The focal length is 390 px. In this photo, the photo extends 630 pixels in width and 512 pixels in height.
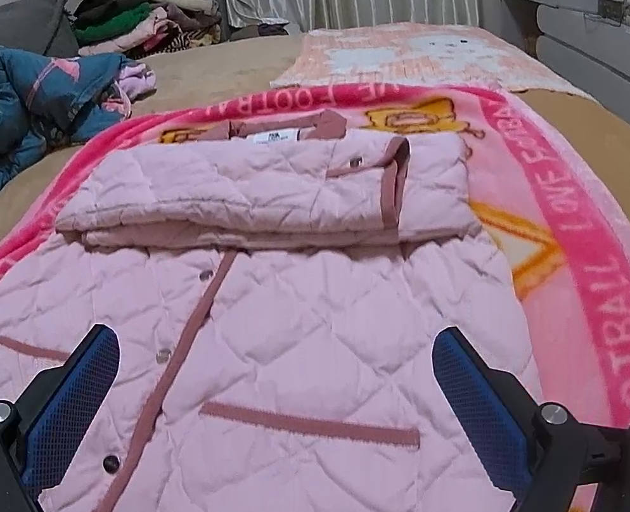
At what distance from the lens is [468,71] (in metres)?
0.846

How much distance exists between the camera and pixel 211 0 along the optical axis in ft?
6.578

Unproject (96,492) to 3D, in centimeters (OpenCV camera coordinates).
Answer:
(-13.7, 16.1, 19.1)

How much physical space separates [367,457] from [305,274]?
0.178m

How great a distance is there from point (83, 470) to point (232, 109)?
0.693m

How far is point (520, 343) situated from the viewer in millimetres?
256

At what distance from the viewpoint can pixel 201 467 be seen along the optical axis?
0.205m

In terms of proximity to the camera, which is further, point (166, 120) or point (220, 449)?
point (166, 120)

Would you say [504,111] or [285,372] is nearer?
[285,372]

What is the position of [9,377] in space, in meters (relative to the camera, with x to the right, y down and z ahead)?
(-0.262, 0.115, 0.251)

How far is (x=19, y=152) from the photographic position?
77.2 cm

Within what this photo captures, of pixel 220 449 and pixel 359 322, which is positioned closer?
pixel 220 449

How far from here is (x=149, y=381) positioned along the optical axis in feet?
0.864

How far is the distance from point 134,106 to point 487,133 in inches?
38.46

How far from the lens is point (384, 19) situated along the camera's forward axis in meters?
2.366

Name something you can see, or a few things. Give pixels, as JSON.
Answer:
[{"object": "folded band", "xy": [267, 194]}]

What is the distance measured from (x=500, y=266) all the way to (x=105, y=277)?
1.276 ft

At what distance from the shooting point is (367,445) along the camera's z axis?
0.212 m
